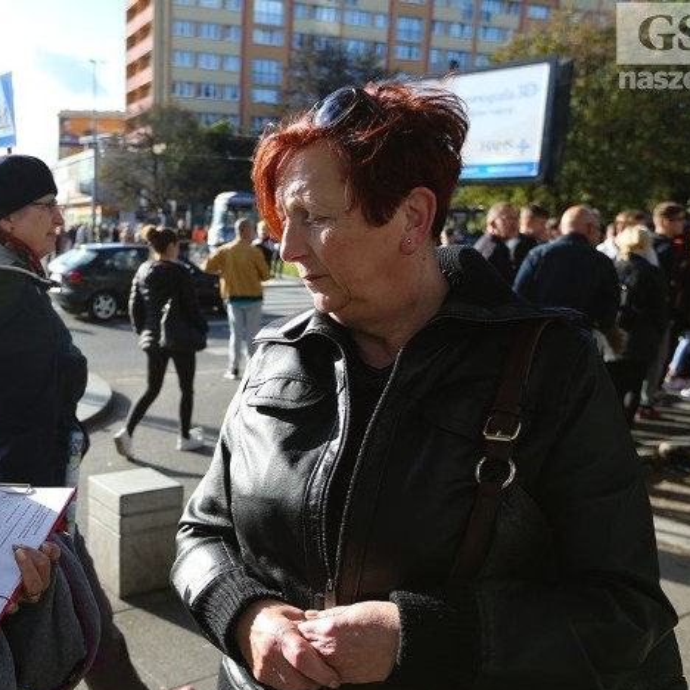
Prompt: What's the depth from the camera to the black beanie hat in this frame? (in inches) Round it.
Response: 79 in or so.

